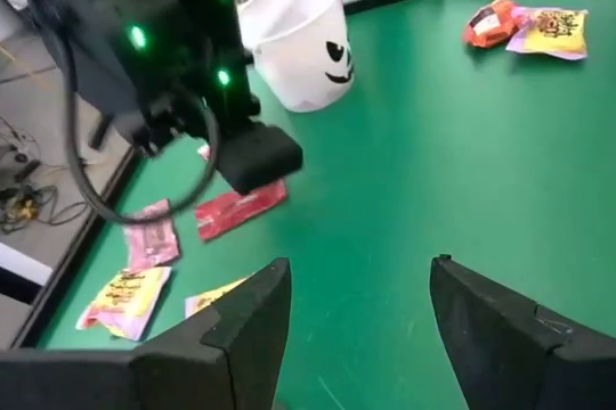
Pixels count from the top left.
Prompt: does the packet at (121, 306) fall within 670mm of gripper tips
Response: yes

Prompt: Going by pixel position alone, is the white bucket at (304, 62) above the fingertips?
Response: Yes.

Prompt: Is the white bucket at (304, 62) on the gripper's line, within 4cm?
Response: no

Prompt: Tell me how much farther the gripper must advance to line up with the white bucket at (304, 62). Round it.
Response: Approx. 0.36m.

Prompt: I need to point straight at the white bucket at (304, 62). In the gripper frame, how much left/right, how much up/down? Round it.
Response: 0.04m left, 0.07m up.

